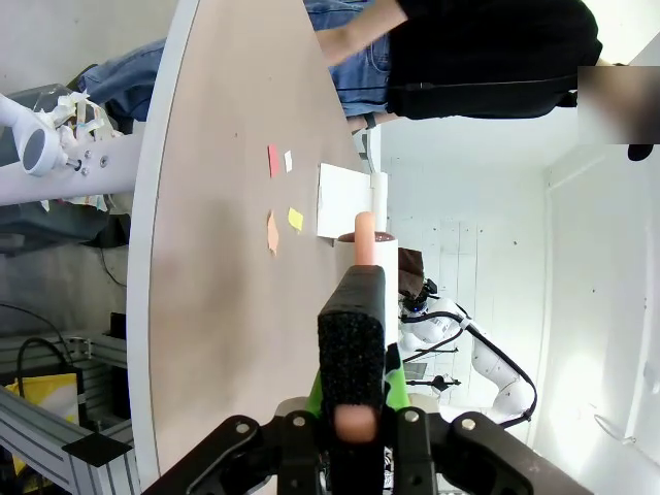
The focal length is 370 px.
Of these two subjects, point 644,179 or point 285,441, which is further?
point 644,179

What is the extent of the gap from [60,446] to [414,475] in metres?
0.407

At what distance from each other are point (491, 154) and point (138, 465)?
13.220 ft

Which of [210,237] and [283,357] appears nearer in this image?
[210,237]

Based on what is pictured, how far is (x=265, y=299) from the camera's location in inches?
12.68

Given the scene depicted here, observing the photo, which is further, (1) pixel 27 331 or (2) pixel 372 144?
(2) pixel 372 144

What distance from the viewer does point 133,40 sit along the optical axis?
109.4 centimetres

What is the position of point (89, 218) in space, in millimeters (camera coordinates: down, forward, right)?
(-75, 687, -518)

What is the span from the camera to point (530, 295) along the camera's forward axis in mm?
3655

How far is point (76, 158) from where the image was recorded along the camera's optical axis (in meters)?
0.269

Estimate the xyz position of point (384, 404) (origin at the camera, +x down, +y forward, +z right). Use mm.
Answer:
(46, 107, 17)

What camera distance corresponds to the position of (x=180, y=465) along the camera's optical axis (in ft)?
0.262

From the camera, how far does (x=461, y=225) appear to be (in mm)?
3938

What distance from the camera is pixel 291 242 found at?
39.0 cm

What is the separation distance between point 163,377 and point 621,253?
3.092 meters

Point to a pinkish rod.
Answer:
(363, 232)

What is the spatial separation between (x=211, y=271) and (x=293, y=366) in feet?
0.725

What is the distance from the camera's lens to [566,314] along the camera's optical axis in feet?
10.312
